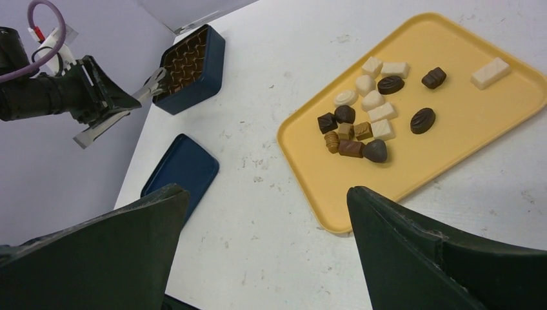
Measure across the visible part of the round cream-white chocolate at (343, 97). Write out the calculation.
True size ≈ 3.5 cm
Edges: (334, 98), (357, 96)
Size in the image = √((357 - 334)² + (98 - 96)²) = 23 px
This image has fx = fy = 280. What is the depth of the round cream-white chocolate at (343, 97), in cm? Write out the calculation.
Depth = focal length × true size / size in the image = 280 × 3.5 / 23 = 42.6 cm
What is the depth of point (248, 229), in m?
0.465
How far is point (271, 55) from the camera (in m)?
0.600
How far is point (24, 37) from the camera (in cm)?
63.6
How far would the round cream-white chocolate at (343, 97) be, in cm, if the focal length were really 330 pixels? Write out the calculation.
Depth = focal length × true size / size in the image = 330 × 3.5 / 23 = 50.2 cm
